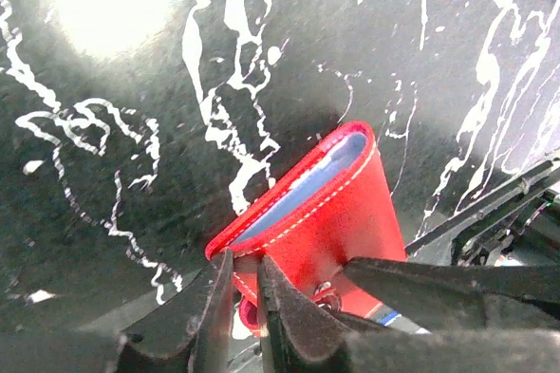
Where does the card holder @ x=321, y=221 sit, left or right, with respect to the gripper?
Right
